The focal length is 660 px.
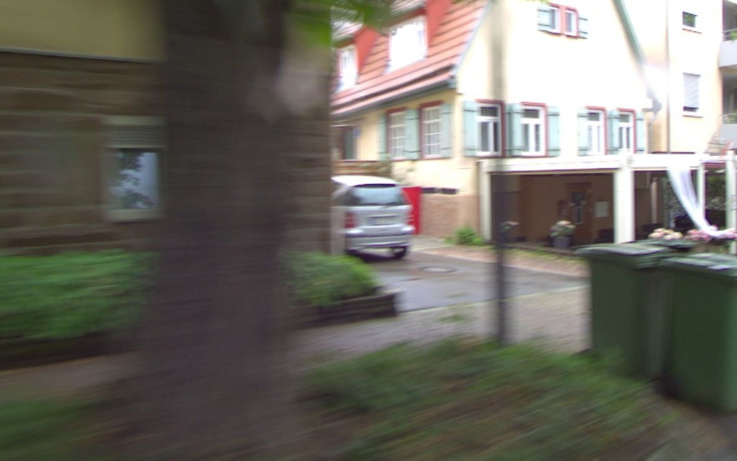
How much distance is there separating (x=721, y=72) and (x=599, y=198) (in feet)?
29.2

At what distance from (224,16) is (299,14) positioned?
0.46 m

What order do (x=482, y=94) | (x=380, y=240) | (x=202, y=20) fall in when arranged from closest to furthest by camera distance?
(x=202, y=20), (x=380, y=240), (x=482, y=94)

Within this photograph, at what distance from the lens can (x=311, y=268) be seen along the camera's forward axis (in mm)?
7429

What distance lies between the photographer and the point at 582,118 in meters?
18.2

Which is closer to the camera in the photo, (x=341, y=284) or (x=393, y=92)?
(x=341, y=284)

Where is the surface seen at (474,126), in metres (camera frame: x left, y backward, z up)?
(-2.64, -16.05, 2.47)

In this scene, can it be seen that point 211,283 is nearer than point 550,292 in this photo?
Yes

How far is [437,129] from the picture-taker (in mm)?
17238

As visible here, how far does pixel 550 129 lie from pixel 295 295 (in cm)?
1242

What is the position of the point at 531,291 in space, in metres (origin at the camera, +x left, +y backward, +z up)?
(-2.37, -9.52, -0.85)

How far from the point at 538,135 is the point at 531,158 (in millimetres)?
3297

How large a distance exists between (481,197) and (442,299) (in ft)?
25.8

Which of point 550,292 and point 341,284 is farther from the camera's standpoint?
point 550,292

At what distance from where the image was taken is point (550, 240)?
48.8 ft

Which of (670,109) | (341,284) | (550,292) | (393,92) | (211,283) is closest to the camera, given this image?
(211,283)

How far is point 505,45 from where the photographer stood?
472cm

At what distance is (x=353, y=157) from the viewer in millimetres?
20212

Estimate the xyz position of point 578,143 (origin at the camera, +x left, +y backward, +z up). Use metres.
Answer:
(-5.94, -18.21, 2.34)

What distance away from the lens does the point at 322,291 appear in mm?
7185

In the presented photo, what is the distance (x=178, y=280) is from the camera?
20.9 ft

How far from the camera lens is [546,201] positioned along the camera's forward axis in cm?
1695

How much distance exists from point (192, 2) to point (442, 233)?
1399 centimetres
